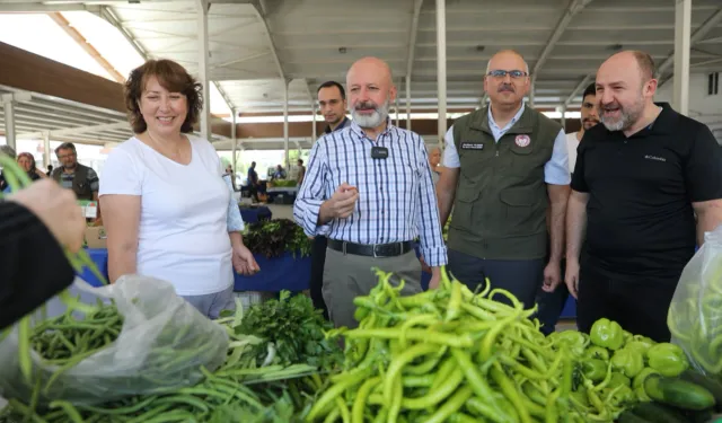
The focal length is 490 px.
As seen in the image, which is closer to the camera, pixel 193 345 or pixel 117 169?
pixel 193 345

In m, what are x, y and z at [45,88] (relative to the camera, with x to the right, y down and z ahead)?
(-6.47, -2.52, 10.09)

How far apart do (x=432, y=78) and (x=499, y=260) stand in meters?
15.8

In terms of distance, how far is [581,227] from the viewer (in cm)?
274

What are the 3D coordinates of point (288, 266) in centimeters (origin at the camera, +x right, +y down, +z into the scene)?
(-70, 53, 474)

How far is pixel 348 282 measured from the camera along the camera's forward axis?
95.2 inches

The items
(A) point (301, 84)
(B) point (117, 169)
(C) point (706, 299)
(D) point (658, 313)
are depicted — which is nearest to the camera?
(C) point (706, 299)

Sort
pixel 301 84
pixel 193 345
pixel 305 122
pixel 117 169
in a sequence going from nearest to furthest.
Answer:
pixel 193 345, pixel 117 169, pixel 301 84, pixel 305 122

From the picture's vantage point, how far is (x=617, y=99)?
2.32 metres

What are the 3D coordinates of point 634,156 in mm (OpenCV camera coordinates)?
(1315, -266, 2363)

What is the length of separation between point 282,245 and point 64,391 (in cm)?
371

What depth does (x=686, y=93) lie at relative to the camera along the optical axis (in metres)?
6.51

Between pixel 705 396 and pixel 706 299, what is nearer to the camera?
pixel 705 396

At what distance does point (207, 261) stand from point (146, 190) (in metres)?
0.37

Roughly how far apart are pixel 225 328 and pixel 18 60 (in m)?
10.3

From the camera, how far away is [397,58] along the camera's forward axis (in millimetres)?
14914

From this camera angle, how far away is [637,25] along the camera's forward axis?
40.7 feet

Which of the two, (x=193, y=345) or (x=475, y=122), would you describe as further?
(x=475, y=122)

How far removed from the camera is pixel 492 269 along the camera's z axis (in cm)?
273

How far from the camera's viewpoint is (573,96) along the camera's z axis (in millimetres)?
20359

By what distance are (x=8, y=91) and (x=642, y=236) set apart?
1108 centimetres

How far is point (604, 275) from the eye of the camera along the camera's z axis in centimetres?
246

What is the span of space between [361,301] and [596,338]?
1130 mm
